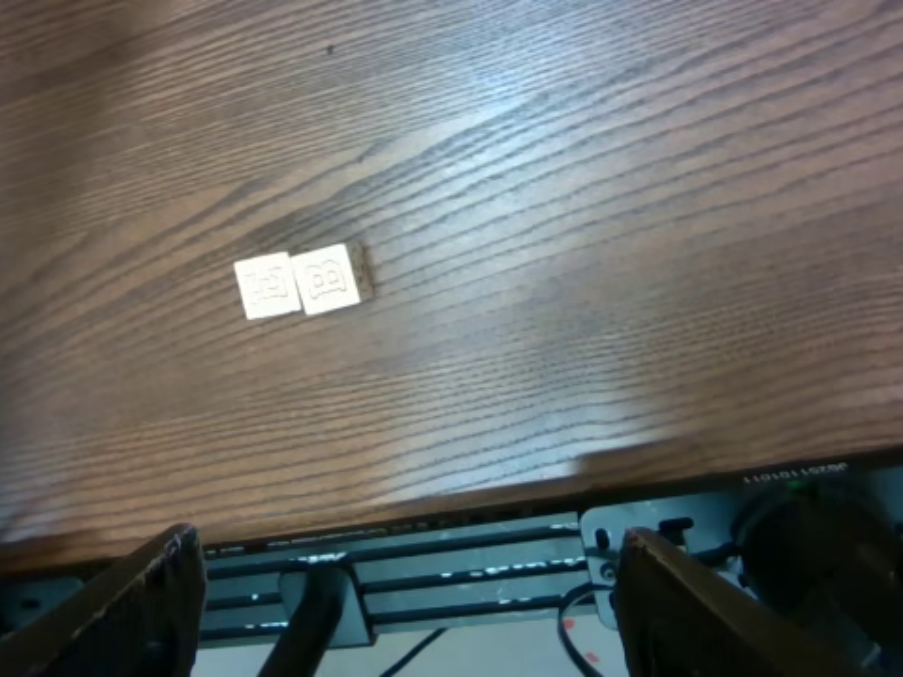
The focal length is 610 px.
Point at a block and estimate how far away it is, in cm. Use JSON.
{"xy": [264, 273], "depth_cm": 30.8}
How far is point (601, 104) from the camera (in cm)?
28.7
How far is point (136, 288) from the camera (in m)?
0.359
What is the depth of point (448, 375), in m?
0.330
